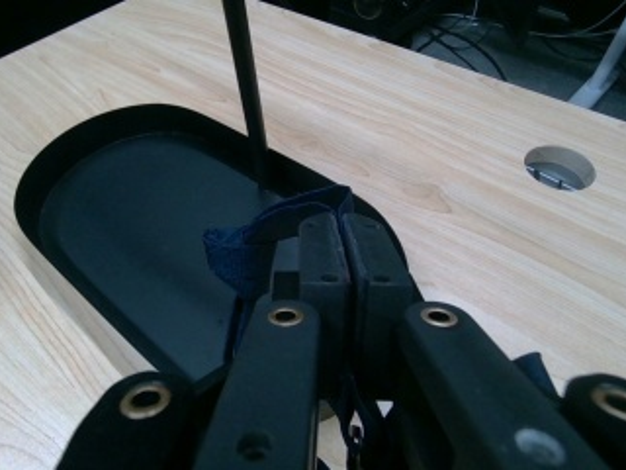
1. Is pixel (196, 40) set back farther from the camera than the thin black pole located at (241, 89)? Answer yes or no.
yes
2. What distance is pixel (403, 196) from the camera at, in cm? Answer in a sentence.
Pixel (403, 196) has a depth from the camera of 31.3 centimeters.
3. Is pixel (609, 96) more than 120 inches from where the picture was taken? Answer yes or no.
no
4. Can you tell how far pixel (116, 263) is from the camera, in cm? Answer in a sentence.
Pixel (116, 263) lies at roughly 28.3 centimeters from the camera.
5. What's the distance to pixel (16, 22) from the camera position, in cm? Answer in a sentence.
Measured from the camera, pixel (16, 22) is 64.5 centimeters away.
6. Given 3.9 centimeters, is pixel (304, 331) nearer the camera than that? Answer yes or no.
no
